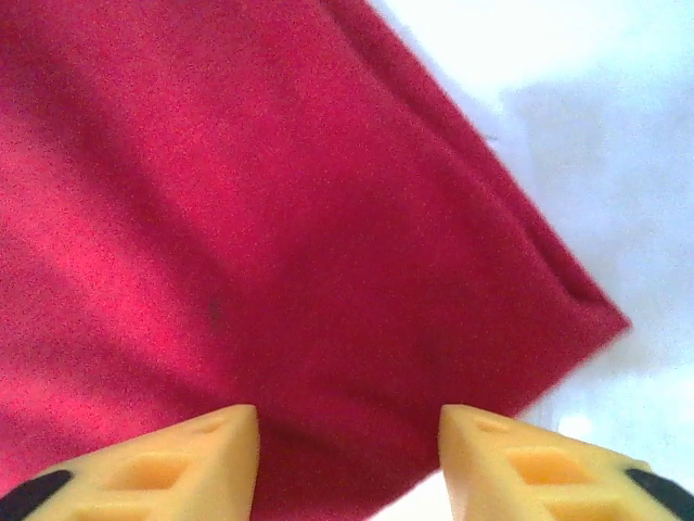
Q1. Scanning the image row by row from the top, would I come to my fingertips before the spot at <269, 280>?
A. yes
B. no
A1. B. no

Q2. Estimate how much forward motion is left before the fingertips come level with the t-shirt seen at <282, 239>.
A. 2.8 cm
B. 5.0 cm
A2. A. 2.8 cm

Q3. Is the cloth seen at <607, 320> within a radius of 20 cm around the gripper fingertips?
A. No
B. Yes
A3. B. Yes

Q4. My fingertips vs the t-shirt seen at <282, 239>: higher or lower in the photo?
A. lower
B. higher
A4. A. lower

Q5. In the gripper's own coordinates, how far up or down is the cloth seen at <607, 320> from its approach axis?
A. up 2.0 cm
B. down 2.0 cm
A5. A. up 2.0 cm

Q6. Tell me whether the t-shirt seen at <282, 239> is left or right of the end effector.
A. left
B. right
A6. A. left

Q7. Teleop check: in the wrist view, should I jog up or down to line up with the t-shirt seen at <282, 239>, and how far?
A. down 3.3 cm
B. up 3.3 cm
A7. B. up 3.3 cm

